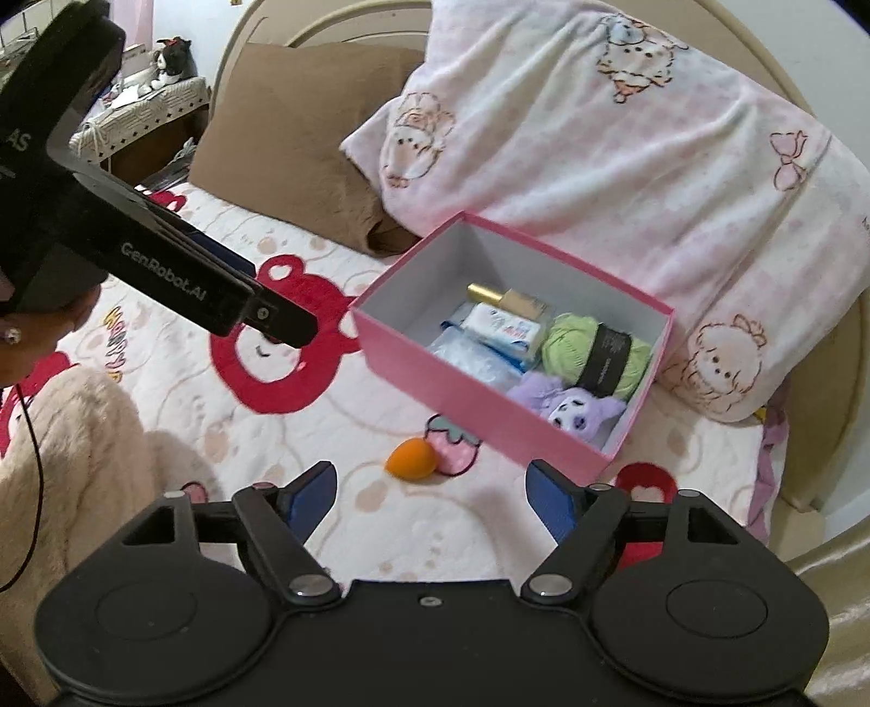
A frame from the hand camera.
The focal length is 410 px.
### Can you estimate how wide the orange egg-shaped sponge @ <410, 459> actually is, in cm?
4.7 cm or so.

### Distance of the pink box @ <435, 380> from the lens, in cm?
39.1 cm from the camera.

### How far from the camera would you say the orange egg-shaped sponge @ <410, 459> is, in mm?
390 mm, roughly.

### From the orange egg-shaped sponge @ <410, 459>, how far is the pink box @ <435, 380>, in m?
0.079 m or so.

